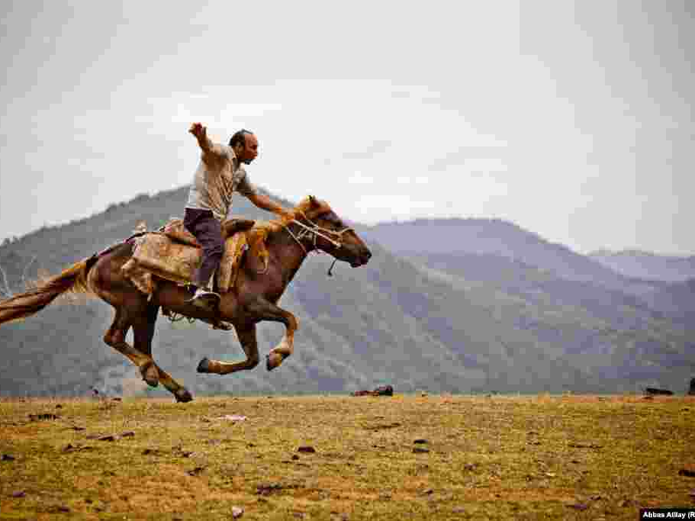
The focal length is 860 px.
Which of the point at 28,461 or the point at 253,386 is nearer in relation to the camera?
the point at 28,461

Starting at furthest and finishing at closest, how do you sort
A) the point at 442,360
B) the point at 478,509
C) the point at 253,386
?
1. the point at 442,360
2. the point at 253,386
3. the point at 478,509

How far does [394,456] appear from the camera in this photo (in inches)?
362

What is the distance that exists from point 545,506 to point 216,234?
624 cm

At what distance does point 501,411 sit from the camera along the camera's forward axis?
481 inches

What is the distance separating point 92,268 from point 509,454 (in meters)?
6.99

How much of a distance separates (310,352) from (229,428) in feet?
158

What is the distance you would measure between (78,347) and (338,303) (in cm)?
2452

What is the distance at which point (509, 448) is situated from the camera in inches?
387

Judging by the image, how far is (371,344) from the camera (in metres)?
67.9

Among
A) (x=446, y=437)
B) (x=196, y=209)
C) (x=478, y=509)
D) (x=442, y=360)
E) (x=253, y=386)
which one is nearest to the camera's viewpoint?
(x=478, y=509)

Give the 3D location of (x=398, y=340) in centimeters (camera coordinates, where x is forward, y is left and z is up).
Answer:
(7047, -418, -656)

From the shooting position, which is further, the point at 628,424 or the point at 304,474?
the point at 628,424

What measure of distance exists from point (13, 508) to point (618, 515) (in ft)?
17.1

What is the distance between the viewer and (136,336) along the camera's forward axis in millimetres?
13048

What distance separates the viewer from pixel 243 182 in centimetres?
1272

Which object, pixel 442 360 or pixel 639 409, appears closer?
pixel 639 409

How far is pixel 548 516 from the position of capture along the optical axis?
7501mm

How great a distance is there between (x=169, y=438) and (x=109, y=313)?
49.8 m

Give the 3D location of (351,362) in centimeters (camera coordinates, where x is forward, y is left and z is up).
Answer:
(6214, -27, -740)

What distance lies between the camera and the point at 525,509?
7.66 metres

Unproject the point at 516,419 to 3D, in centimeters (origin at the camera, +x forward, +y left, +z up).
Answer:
(1163, -228, -214)

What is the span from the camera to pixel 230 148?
12.3m
